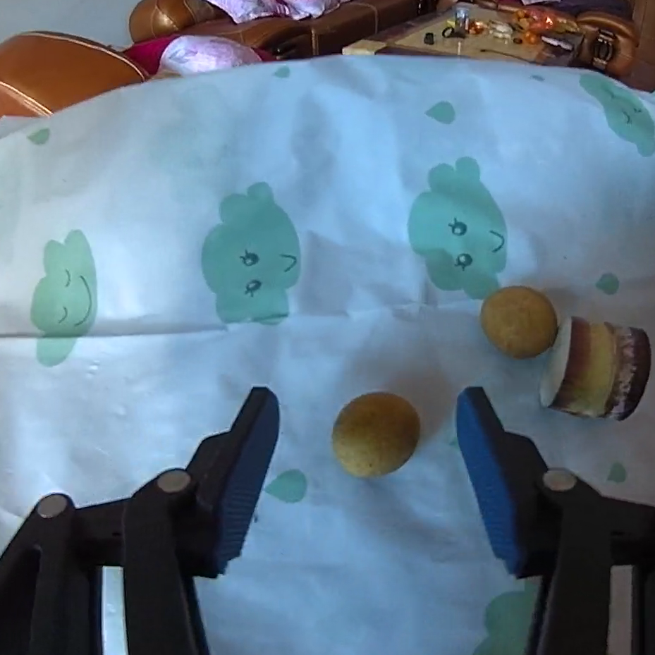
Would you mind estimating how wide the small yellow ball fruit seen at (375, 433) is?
2.7 cm

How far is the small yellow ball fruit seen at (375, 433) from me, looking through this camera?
11.9 cm

